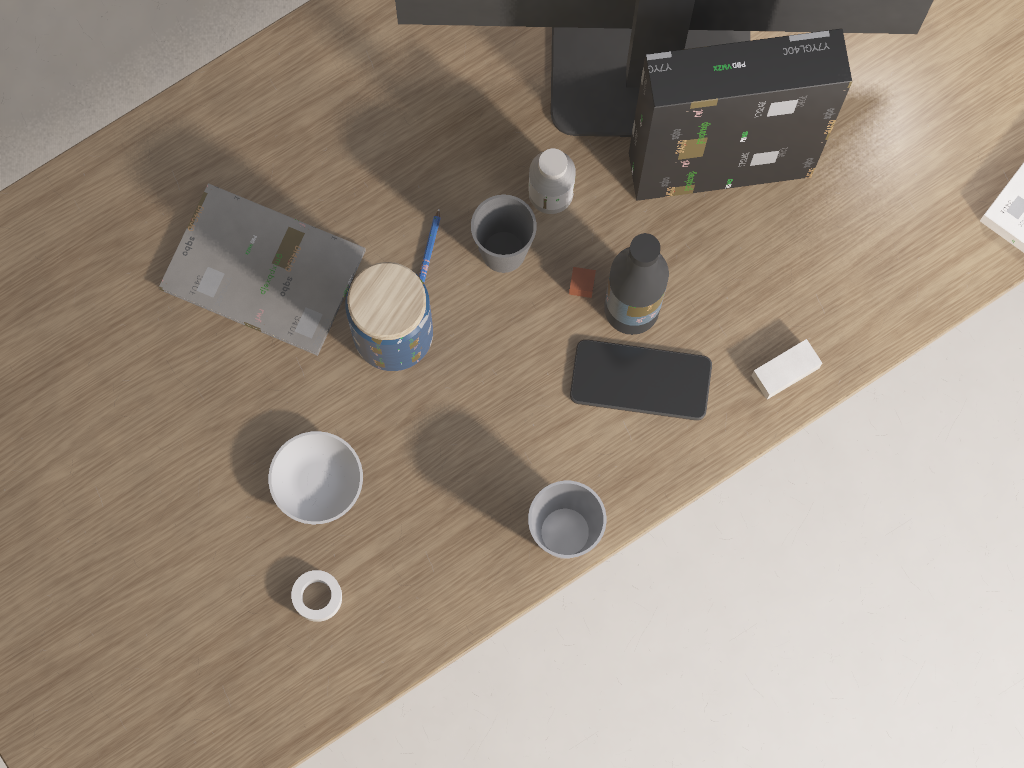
What's the spatial distance between the book seen at (262, 269) and the block seen at (582, 282)?
around 1.1 ft
Report the depth value at the book seen at (262, 269).
around 8.0 ft
Tell me the distance between the surface at (593, 517) and the bottle seen at (551, 181).
around 1.2 ft
what depth is the bottle seen at (551, 181) at
around 7.8 ft
Range to the surface at (454, 16)?
around 7.7 ft
Tell me how far into the scene the block seen at (582, 282) sits, measured from the camera.
around 7.9 ft
How far off is the surface at (572, 150) from whoever took this picture?
around 8.1 ft
